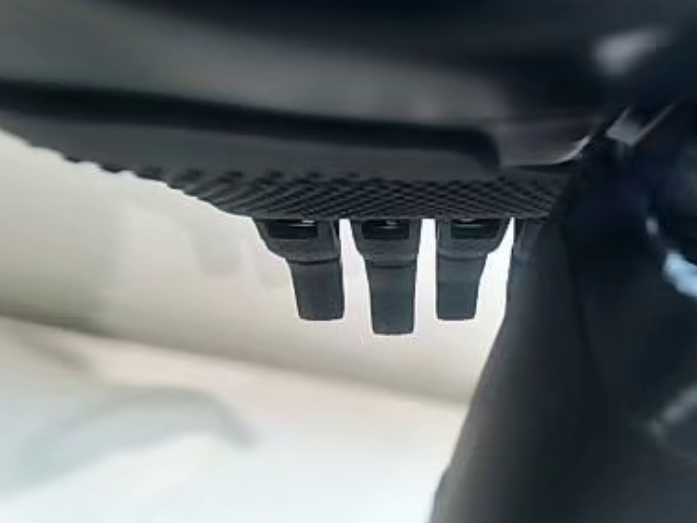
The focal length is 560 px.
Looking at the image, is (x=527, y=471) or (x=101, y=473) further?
(x=101, y=473)

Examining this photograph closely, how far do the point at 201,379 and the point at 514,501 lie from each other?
0.808 feet

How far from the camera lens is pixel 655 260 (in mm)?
58

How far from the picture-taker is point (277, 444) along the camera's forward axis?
1.014 ft

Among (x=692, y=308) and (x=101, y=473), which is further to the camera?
(x=101, y=473)

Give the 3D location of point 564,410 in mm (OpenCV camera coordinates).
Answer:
(27, 19, 67)

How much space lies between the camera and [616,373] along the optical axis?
6.1cm

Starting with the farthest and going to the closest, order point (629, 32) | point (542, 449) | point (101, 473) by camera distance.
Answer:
point (101, 473)
point (542, 449)
point (629, 32)

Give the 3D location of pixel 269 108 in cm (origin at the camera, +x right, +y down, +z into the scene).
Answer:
(-0.8, -1.7, 6.5)

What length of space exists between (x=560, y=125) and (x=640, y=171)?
0.011m

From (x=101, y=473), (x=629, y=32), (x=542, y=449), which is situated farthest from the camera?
(x=101, y=473)

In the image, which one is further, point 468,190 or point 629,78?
point 468,190

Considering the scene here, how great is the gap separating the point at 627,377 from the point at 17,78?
0.074 m

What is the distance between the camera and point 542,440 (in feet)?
0.232

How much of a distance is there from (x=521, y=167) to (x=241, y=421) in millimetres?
260

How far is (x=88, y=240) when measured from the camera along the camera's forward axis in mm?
258

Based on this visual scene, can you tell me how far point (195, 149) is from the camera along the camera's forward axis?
73 mm

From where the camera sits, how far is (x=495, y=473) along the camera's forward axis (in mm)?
77

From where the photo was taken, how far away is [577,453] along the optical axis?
0.217 feet

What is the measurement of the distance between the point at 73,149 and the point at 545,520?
76 millimetres

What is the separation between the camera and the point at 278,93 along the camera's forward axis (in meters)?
0.063

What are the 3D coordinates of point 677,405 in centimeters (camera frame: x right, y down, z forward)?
(3.6, 1.6, 5.7)
